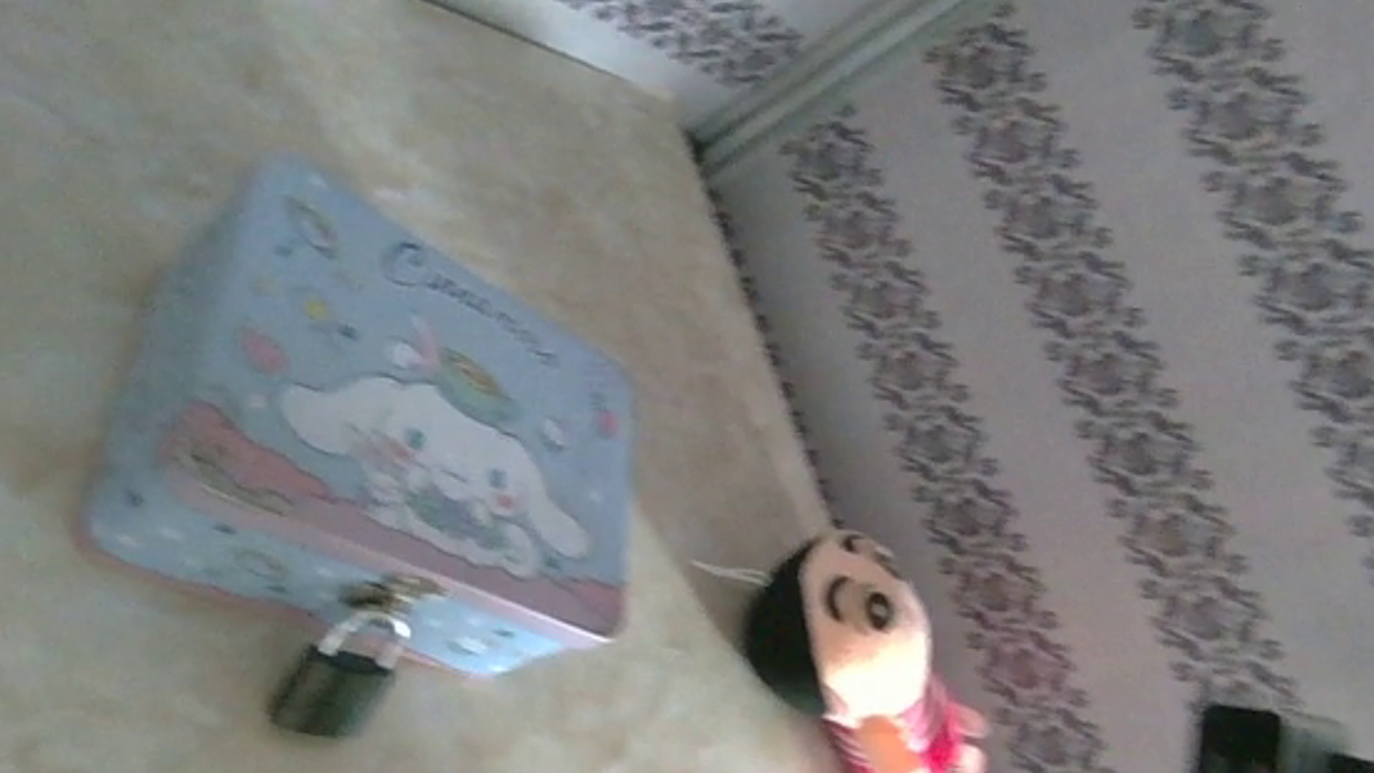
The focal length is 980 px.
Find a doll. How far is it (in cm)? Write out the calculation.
Pixel: (836, 627)
Edge pixels: (810, 715), (927, 639)
Size in pixels = sqrt((927 - 810)^2 + (715 - 639)^2) = 140 px
Real size ≈ 7.9 cm
Distance = focal length * real size / size in pixels = 980 * 7.9 / 140 = 55.3 cm
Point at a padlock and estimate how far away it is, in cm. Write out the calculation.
Pixel: (334, 689)
Edge pixels: (304, 731), (385, 609)
Size in pixels = sqrt((385 - 304)^2 + (731 - 609)^2) = 146 px
Real size ≈ 4.8 cm
Distance = focal length * real size / size in pixels = 980 * 4.8 / 146 = 32.2 cm
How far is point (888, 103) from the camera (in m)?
0.740
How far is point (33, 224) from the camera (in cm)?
32.4
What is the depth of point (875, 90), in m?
0.744
